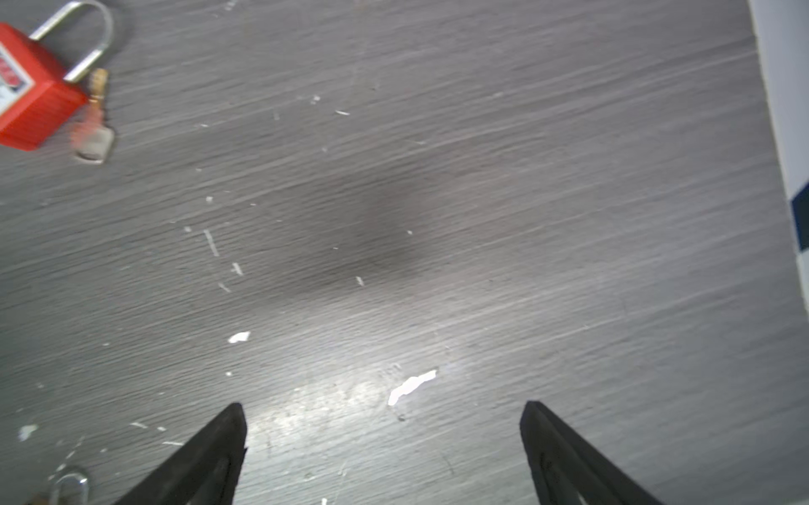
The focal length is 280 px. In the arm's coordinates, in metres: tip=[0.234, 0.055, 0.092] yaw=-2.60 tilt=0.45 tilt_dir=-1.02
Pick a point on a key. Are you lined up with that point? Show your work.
Key: pixel (94, 137)
Where the gripper would land: (384, 336)
Error right in the picture ≈ -0.171 m
Error up in the picture ≈ 0.114 m
Picture right, in the arm's axes = (cos(yaw), sin(yaw)) = (cos(-2.60), sin(-2.60)) = (-0.857, -0.516)
Picture up, in the arm's axes = (-sin(yaw), cos(yaw)) = (0.516, -0.857)
Move = error right × picture right + error up × picture up = -0.171 × (-0.857, -0.516) + 0.114 × (0.516, -0.857) = (0.205, -0.009) m
New position = tip + move = (0.234, 0.055) + (0.205, -0.009) = (0.439, 0.046) m
Length of the move = √(0.205² + (-0.009)²) = 0.205 m
Lined up (within 0.02 m)? 0.205 ≥ 0.02, so no
